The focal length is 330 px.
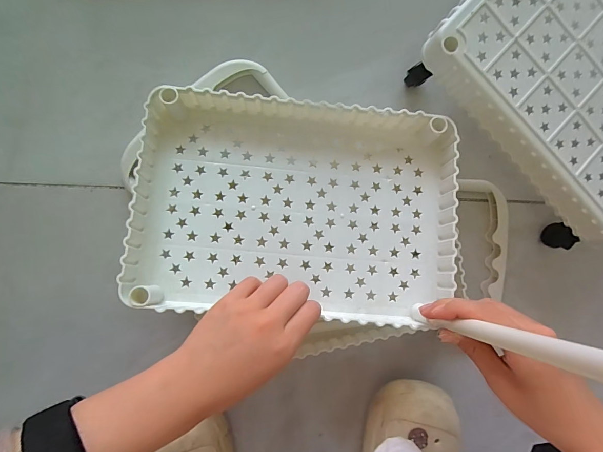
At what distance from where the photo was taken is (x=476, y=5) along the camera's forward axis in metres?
0.287

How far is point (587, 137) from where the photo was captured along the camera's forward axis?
30.3cm

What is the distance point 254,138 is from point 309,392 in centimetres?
29.6

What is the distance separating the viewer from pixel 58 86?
35.3 centimetres

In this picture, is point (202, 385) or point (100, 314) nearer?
point (202, 385)

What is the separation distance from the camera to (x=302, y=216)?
325mm

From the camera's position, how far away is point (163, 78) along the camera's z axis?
1.170 ft

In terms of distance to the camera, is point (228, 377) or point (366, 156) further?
point (366, 156)

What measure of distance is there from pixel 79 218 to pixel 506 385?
1.368ft

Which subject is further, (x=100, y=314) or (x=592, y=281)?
(x=592, y=281)

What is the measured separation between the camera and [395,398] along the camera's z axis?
0.356 m

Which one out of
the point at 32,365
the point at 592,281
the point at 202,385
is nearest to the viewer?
the point at 202,385

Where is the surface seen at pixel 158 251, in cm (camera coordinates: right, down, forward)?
(-13.1, 2.4, 30.8)

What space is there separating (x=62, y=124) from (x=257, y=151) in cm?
20.7

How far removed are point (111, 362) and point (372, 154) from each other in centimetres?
34.7

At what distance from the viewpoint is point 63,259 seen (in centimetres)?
35.7

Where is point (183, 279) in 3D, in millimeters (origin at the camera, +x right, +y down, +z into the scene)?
(-108, 49, 306)

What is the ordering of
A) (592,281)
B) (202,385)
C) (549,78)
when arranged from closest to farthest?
(202,385) → (549,78) → (592,281)

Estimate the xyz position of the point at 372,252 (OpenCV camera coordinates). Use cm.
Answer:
(7.0, 2.6, 32.2)

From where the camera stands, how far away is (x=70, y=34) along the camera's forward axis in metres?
0.350

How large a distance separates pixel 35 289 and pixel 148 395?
9.12 inches

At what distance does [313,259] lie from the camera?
0.319m

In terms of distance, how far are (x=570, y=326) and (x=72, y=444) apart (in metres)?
0.509
